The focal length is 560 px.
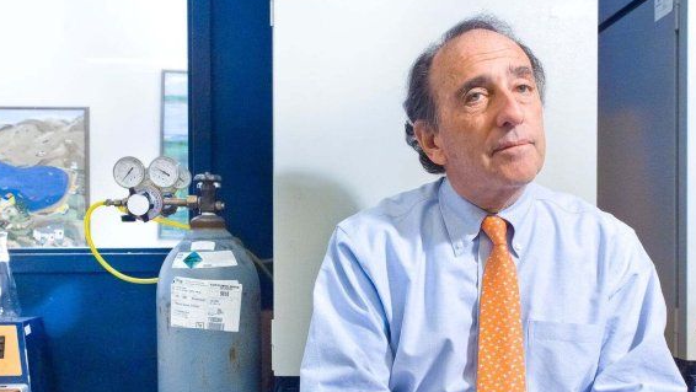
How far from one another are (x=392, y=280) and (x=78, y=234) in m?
1.29

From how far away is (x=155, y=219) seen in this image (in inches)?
56.8

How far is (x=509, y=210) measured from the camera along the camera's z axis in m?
1.09

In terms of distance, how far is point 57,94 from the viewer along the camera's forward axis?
6.60 ft

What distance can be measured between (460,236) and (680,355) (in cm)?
56

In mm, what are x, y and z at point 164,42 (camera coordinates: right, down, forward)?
(-648, -542, 1979)

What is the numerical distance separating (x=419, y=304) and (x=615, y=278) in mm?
366

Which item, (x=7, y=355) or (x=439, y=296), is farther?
(x=7, y=355)

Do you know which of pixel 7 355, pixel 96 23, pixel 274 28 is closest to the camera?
pixel 274 28

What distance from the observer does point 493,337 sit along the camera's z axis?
3.21ft

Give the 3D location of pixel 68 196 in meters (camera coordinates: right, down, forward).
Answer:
(-0.97, 0.00, 1.95)

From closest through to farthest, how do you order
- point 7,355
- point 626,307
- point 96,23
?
point 626,307 < point 7,355 < point 96,23

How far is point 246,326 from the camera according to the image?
1.35 m

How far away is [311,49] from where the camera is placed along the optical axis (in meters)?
1.24

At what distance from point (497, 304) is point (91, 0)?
1.83 metres

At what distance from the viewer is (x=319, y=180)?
4.11 feet

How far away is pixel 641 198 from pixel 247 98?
1.12 metres

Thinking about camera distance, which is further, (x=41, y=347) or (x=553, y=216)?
(x=41, y=347)

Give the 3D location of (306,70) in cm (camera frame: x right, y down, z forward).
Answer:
(-9, -28, 124)

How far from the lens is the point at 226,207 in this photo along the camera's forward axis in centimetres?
172

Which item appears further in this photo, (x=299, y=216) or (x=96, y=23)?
(x=96, y=23)

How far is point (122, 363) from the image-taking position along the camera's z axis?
68.8 inches

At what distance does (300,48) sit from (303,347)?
66cm
